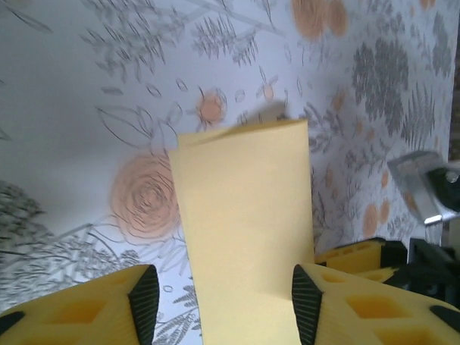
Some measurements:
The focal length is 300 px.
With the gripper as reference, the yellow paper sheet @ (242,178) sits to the right.
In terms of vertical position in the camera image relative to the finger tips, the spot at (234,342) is further down.
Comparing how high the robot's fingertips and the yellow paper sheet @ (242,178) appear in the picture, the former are lower.
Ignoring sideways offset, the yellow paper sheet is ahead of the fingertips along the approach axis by 8.1cm.
